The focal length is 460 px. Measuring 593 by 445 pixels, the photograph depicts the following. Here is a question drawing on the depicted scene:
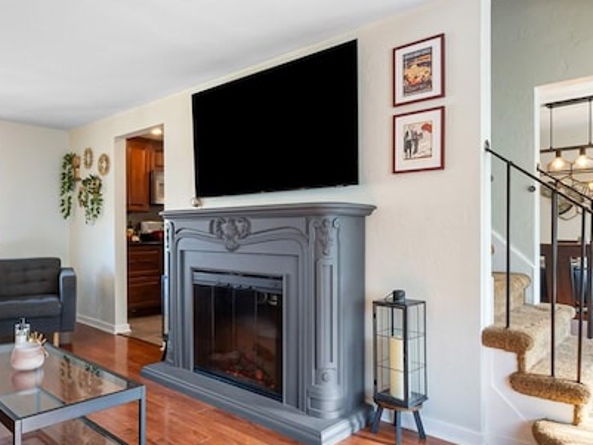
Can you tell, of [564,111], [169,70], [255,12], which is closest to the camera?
[255,12]

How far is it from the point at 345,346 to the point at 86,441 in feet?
4.72

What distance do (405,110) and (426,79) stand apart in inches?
7.2

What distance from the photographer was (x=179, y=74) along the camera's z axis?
137 inches

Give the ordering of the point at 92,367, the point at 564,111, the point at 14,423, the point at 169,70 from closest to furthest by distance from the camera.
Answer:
the point at 14,423 < the point at 92,367 < the point at 169,70 < the point at 564,111

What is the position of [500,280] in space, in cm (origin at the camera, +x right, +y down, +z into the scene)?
(122, 36, 305)

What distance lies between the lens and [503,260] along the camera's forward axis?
362cm

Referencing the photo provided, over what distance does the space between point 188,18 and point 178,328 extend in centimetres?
208

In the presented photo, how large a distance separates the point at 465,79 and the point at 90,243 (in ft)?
13.3

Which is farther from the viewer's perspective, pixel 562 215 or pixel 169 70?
pixel 562 215

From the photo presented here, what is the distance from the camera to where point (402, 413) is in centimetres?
269

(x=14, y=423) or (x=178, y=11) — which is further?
(x=178, y=11)

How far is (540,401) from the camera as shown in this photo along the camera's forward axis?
2377 millimetres

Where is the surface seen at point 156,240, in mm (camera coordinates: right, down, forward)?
(-1816, 230, 5744)

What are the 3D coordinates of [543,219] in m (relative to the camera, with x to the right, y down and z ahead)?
(3.21, -0.02, 6.71)

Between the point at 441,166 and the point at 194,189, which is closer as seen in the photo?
the point at 441,166

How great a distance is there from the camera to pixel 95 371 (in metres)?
2.12

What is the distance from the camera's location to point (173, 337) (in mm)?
3318

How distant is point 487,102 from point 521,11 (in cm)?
150

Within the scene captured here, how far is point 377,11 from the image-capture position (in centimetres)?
266

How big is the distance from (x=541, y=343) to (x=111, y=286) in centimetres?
379

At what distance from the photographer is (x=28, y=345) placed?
6.95ft

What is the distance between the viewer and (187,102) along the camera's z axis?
3861mm
